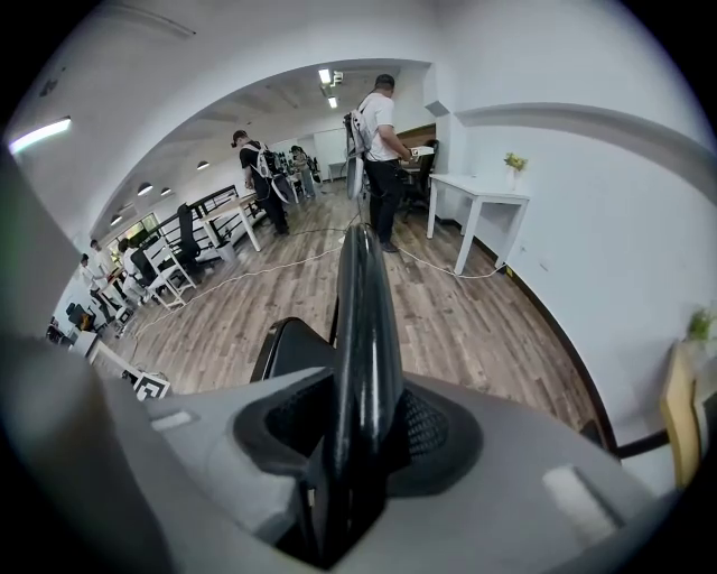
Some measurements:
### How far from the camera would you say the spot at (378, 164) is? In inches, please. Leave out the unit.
56.0

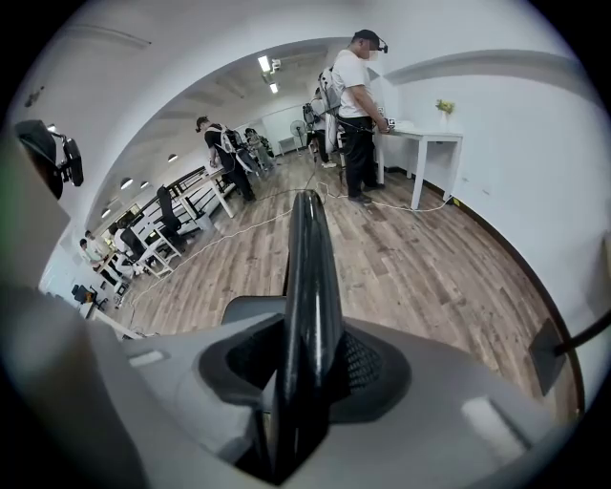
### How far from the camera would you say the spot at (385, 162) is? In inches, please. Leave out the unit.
83.4

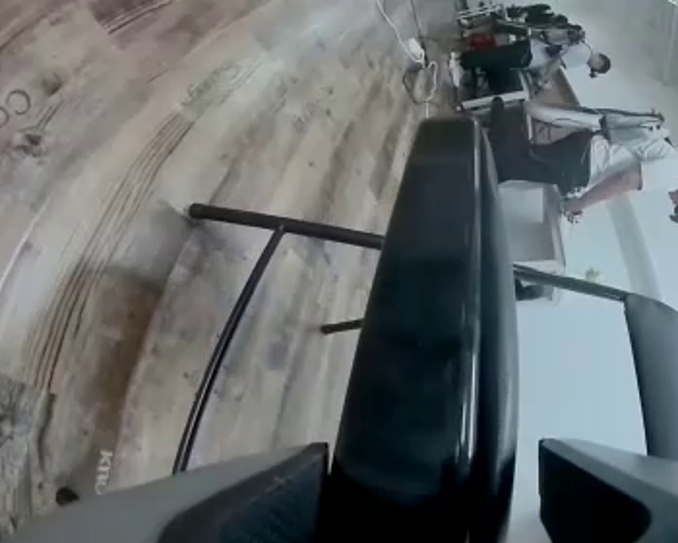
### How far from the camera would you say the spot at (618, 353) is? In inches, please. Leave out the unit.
54.1

